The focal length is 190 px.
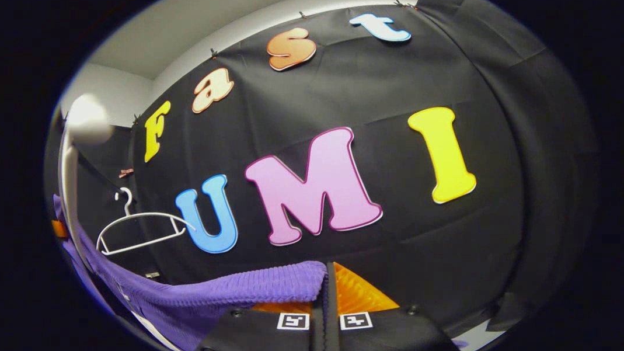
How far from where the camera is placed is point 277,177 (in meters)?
0.515

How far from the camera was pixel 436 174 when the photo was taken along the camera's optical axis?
1.350 feet

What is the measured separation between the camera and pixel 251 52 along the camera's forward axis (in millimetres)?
608

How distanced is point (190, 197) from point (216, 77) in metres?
0.571

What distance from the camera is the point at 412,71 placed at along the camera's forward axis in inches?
17.72

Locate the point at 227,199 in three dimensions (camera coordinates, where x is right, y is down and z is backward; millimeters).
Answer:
(-274, 86, -561)

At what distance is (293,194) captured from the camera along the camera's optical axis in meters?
0.496

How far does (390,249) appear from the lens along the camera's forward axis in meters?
0.427

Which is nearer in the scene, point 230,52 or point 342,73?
point 342,73

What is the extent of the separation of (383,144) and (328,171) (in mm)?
163

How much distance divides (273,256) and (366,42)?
34.15 inches

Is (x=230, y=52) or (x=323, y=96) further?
(x=230, y=52)

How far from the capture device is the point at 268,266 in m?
0.509

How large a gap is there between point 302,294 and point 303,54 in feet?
2.400

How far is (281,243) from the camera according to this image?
1.634 feet

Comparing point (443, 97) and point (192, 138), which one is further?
point (192, 138)

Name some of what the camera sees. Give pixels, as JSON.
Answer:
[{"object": "garment", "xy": [211, 299]}]

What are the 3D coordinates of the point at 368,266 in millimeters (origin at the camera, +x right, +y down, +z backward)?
(148, 278, -439)
